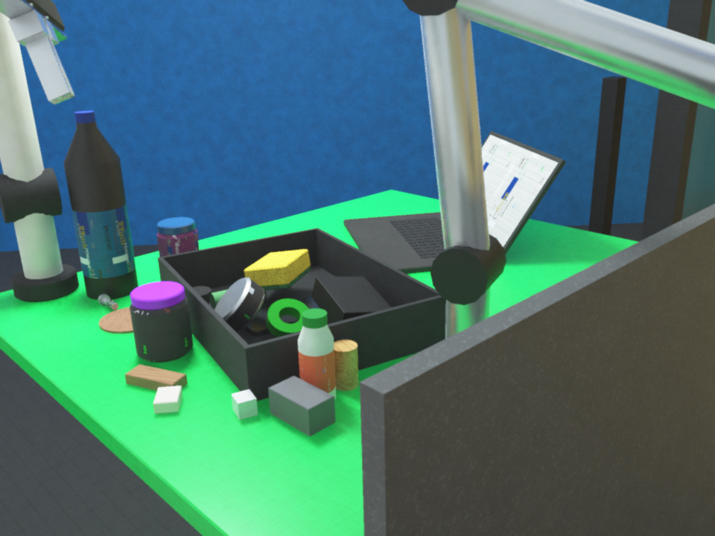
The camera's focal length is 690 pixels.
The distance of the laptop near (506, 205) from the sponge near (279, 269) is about 510 millimetres.
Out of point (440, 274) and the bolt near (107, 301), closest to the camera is point (440, 274).
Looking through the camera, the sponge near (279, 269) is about 1071 millimetres away.
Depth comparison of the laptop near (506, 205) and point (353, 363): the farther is the laptop near (506, 205).
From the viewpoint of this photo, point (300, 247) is 1271 millimetres away.
